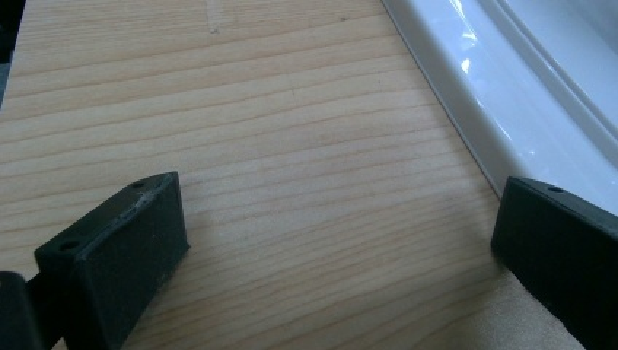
<question>Camera-to-white lid at column 509, row 95 range?
a. 0.059 metres b. 0.116 metres c. 0.228 metres</question>
<answer>b</answer>
<question>From where this photo was taken, how far away is the spot at pixel column 12, row 185?
a. 0.105 metres b. 0.330 metres c. 0.586 metres d. 0.186 metres</question>
<answer>a</answer>
<question>Is the distance from the camera to the spot at pixel column 400, row 308 smaller than the distance from the camera to the spot at pixel column 478, row 91?
a. No b. Yes</question>
<answer>b</answer>
<question>Find the distance between the spot at pixel column 407, row 219 and the camera.
a. 0.166 metres b. 0.101 metres c. 0.273 metres d. 0.448 metres</question>
<answer>b</answer>
